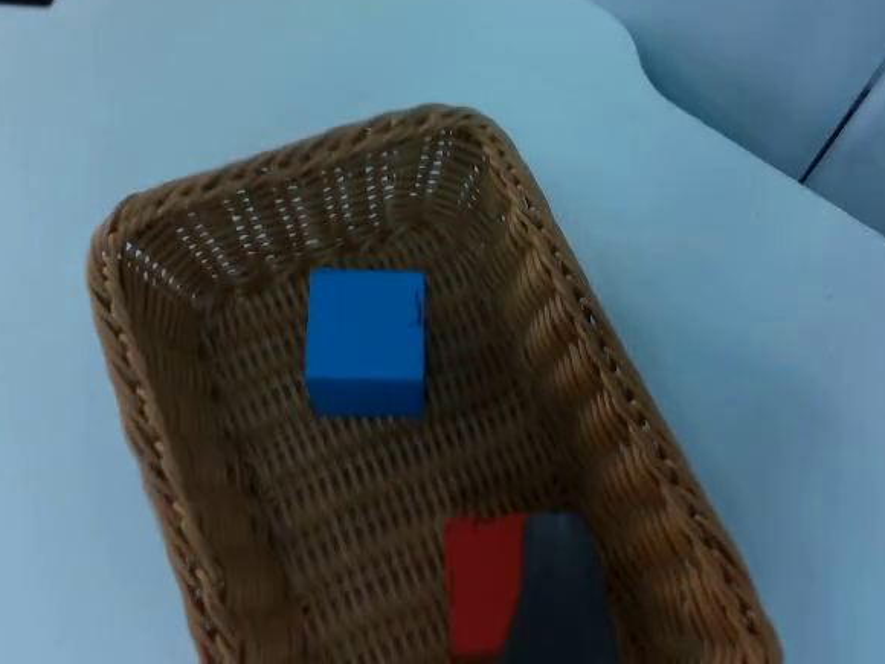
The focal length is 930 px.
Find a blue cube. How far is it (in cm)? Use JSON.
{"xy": [368, 341], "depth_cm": 38.3}
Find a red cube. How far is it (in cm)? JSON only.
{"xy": [479, 579], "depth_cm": 34.9}
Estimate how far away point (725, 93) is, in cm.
52.4
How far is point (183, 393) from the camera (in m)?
0.401
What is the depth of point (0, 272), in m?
0.460
